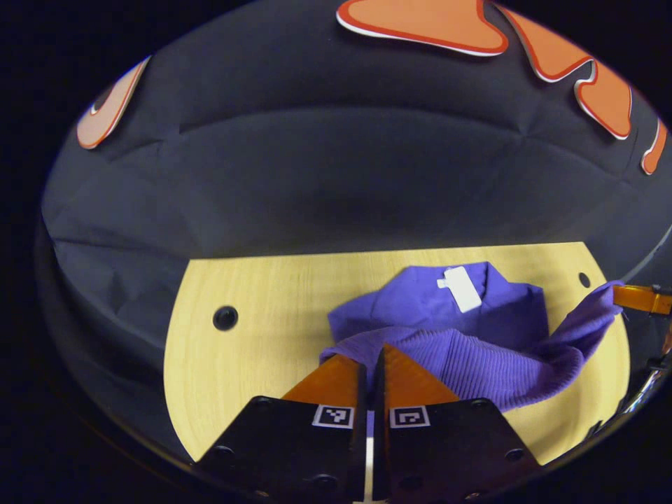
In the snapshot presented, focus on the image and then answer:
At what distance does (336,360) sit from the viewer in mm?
117

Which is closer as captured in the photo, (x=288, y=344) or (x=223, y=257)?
(x=288, y=344)

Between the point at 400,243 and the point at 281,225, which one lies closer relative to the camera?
the point at 281,225

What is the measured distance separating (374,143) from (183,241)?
37.0 cm

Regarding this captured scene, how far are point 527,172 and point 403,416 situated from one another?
342 mm

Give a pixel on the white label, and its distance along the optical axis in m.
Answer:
(460,287), 0.372 m

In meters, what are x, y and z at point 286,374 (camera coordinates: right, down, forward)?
(-0.087, 0.220, 0.303)

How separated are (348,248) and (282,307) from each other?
0.573ft

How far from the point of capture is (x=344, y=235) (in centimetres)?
36.3

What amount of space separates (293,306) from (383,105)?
0.370 metres

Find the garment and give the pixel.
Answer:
(460, 336)

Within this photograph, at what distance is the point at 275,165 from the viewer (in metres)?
0.224

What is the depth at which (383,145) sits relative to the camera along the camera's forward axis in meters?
0.201

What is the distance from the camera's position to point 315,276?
431 mm

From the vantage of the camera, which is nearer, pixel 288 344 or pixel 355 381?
pixel 355 381

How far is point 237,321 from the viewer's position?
373 millimetres

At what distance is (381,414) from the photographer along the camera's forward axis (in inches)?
2.64

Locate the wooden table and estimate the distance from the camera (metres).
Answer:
[257,364], 0.317 metres

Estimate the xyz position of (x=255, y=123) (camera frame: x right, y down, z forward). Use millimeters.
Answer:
(-83, -138, 171)

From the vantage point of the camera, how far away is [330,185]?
25.7cm
